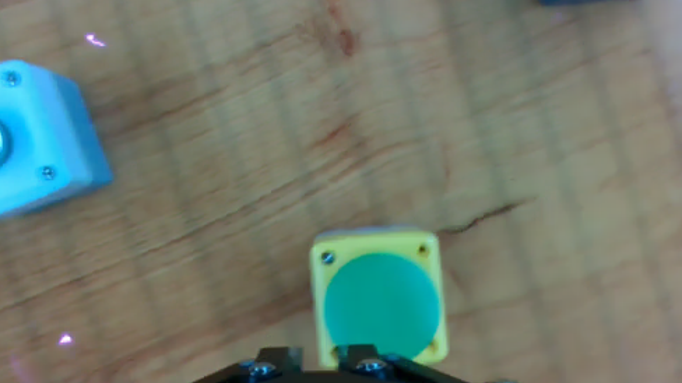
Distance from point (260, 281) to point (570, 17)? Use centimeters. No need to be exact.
26
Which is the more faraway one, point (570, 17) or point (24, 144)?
point (570, 17)
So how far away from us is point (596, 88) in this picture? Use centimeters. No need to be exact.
42
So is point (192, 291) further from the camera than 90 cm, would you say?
No
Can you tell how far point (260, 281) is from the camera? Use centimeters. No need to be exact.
41
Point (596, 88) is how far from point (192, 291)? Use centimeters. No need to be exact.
30
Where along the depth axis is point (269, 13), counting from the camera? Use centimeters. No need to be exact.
41
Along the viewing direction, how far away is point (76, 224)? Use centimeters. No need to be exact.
41
